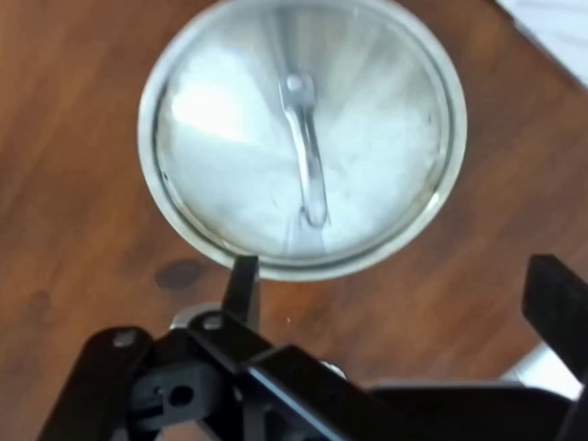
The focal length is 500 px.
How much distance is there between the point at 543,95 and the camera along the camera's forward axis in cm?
32.7

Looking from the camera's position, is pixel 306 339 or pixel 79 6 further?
pixel 306 339

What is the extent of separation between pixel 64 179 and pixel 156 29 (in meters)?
0.115

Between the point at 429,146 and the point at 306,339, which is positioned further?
the point at 306,339

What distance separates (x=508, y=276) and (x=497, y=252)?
0.030 meters

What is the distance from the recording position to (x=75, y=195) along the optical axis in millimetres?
326

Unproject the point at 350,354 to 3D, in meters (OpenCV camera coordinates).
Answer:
(0.050, 0.118, 0.437)

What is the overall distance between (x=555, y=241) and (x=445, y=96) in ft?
0.581

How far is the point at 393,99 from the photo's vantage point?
0.298 meters

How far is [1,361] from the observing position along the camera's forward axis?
0.395 meters

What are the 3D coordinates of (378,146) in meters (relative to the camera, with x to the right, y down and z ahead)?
(0.054, -0.047, 0.315)

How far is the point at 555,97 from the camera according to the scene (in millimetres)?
328

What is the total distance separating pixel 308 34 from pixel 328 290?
205mm

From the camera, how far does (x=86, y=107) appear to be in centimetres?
29.6

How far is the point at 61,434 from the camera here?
8.3 cm

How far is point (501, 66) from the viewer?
1.029 feet

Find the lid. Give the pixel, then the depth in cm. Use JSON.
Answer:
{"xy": [300, 132], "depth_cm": 30.5}

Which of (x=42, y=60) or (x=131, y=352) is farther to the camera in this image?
(x=42, y=60)
